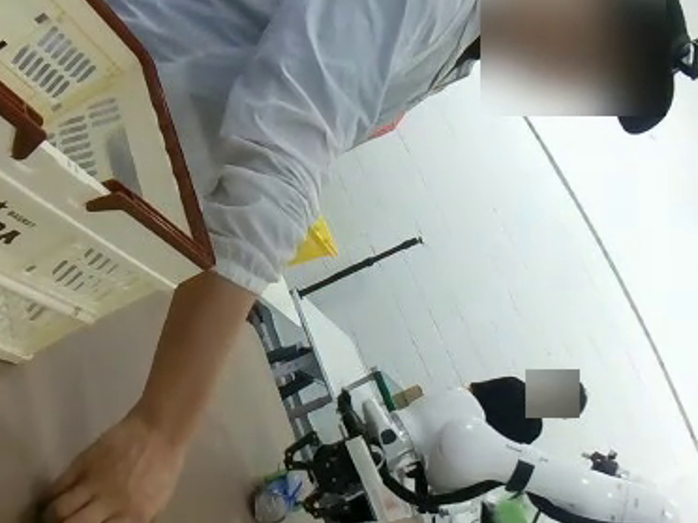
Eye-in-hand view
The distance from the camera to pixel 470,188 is 479 cm.
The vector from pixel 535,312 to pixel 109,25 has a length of 420 cm.
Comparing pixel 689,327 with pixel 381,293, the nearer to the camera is pixel 689,327.
